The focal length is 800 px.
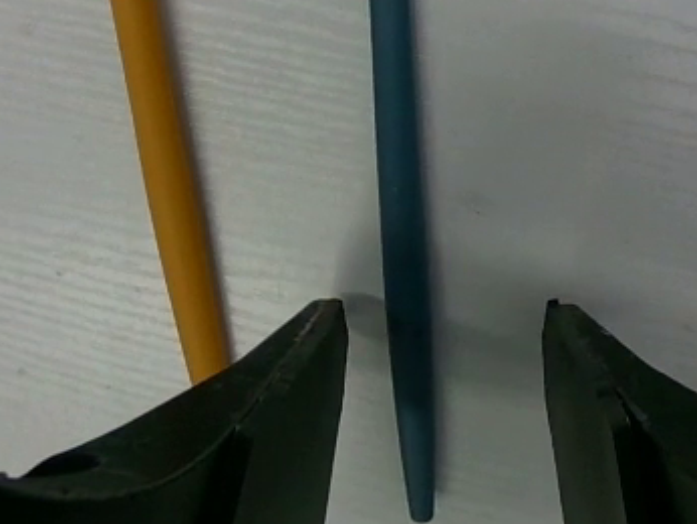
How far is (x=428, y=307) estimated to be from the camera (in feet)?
0.492

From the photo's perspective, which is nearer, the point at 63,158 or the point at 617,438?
the point at 617,438

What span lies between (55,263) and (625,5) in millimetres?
118

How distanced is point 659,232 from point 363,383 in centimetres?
6.4

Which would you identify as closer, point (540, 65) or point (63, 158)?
point (540, 65)

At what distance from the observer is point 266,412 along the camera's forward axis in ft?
0.314

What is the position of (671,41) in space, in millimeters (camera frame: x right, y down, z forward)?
(54, -37, 126)

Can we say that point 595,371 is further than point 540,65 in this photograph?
No

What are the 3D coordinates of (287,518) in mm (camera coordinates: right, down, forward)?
(-8, 33, 105)

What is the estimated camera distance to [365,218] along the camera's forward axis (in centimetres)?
14.8

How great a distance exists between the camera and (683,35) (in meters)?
0.126

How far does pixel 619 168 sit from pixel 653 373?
47 millimetres

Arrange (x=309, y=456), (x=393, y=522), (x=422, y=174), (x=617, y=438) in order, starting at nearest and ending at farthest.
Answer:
1. (x=617, y=438)
2. (x=309, y=456)
3. (x=422, y=174)
4. (x=393, y=522)

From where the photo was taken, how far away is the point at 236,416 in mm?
93

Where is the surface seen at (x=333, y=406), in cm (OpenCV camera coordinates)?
(-0.2, 2.5, 14.3)

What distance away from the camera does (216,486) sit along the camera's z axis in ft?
0.251

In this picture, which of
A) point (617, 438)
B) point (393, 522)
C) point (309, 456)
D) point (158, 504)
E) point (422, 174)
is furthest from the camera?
point (393, 522)

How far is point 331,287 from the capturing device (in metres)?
0.154

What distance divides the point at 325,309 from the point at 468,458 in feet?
0.152

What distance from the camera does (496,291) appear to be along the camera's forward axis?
0.486 ft

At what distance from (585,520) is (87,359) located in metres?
0.106

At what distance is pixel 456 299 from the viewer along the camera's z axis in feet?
0.492

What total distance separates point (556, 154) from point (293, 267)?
0.054 meters
